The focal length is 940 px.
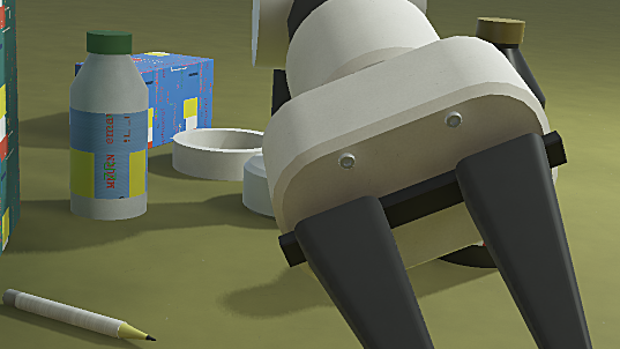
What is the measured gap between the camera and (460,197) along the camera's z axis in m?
0.287

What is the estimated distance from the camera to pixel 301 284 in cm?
55.0

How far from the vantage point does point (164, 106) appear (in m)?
0.871

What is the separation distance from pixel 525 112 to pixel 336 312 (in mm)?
254

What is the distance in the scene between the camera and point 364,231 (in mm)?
269

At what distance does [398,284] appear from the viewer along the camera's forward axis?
0.248m

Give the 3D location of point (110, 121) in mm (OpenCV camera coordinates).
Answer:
(-134, -35, 630)

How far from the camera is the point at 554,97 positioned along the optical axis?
1.318 m

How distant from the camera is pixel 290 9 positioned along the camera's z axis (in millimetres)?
403

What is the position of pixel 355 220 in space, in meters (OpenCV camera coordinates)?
(0.013, 0.013, 0.275)

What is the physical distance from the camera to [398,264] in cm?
25.6

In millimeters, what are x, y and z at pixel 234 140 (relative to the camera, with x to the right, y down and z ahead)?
(-68, -31, 847)

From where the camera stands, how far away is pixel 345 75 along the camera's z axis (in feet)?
1.026
